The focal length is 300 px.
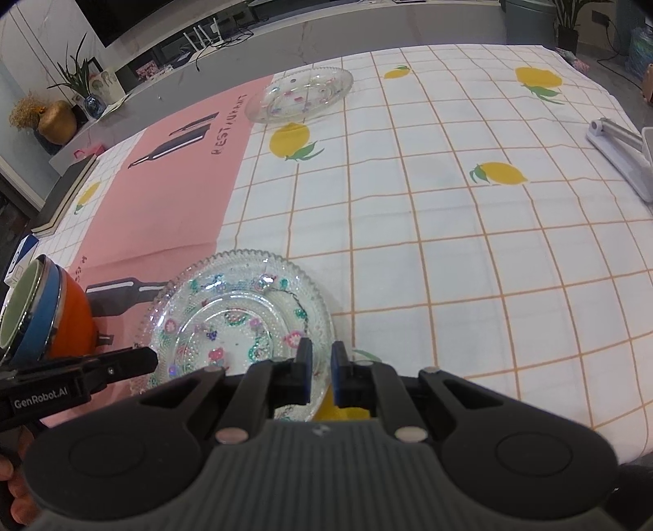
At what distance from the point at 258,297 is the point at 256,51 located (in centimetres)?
149.0

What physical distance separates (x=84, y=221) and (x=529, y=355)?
0.606 meters

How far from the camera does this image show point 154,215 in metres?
0.323

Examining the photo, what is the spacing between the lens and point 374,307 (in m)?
0.195

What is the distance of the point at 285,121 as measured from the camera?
0.342 m

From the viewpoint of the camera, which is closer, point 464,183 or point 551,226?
point 551,226

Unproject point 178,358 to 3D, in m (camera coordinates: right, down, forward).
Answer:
(-0.100, 0.058, 0.192)

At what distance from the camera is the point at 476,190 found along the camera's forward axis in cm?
21.8

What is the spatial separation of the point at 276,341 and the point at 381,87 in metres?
0.334

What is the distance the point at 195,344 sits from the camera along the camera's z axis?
19.4 centimetres

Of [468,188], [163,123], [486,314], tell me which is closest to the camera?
[486,314]

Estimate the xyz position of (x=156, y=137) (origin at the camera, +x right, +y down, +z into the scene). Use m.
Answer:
(-0.308, -0.257, 0.467)

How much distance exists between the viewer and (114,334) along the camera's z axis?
0.820 feet

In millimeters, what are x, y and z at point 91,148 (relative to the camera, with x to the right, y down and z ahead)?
(-1591, -875, 1532)

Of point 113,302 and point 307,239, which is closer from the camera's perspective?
point 307,239

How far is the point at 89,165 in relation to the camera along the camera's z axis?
0.521 m

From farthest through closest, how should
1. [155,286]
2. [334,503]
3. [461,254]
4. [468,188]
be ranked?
[155,286] > [468,188] > [461,254] > [334,503]

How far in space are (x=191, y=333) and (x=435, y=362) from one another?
0.161 m

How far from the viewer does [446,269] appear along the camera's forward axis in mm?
193

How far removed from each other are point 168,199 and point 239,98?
229 mm

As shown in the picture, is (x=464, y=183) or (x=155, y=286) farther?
(x=155, y=286)

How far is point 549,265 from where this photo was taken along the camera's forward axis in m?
0.171

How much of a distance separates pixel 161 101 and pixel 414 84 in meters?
1.641
